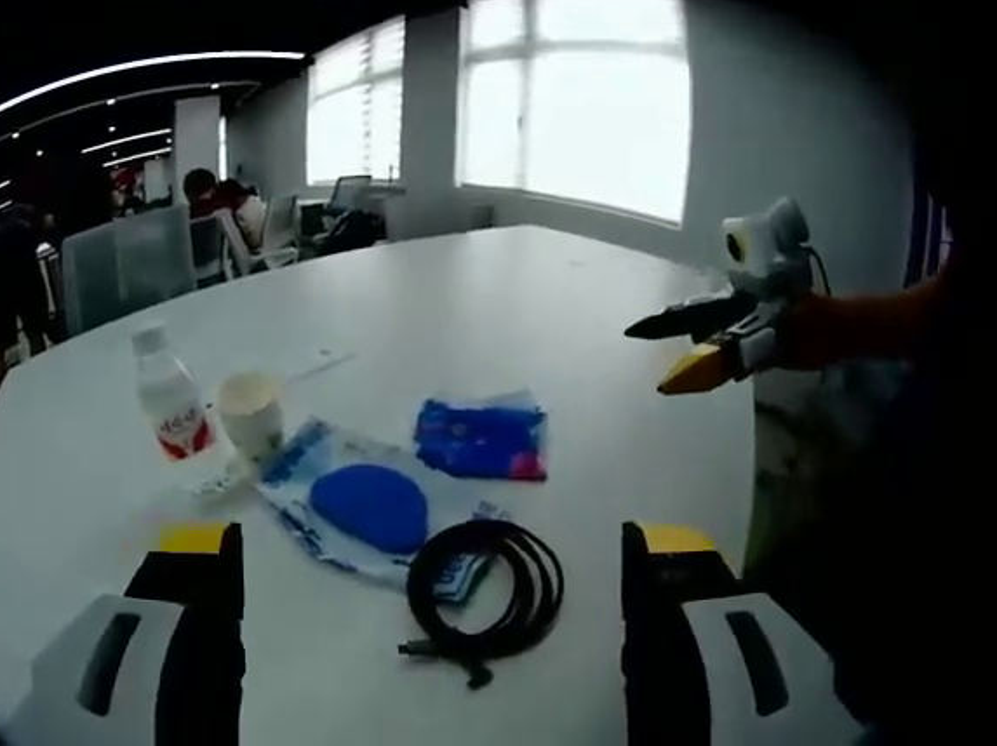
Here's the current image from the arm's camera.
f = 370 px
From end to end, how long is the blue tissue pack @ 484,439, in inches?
5.5 inches
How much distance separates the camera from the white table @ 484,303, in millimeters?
731 millimeters
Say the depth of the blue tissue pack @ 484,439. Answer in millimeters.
369 millimeters
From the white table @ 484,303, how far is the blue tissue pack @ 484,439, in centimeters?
41.0 centimeters
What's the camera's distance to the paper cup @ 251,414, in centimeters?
29.2 centimeters
